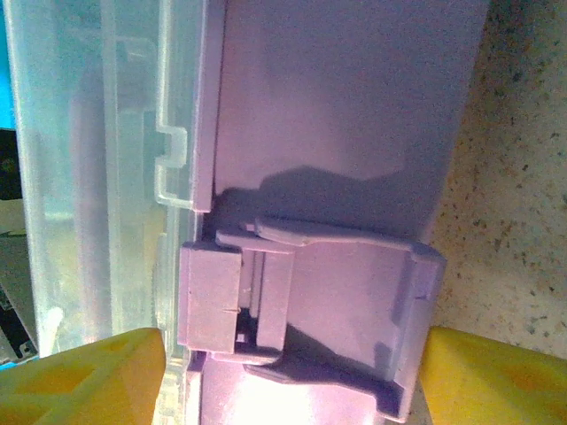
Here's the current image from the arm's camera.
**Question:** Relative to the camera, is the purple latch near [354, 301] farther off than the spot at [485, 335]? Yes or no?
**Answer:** No

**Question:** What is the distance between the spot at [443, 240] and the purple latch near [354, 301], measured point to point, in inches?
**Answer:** 3.1 in

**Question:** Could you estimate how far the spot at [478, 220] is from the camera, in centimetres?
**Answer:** 12.9 cm

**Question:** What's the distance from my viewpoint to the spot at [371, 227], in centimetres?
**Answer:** 8.7 cm

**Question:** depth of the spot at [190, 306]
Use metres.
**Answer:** 0.083 m

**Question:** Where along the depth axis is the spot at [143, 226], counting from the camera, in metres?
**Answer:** 0.094 m

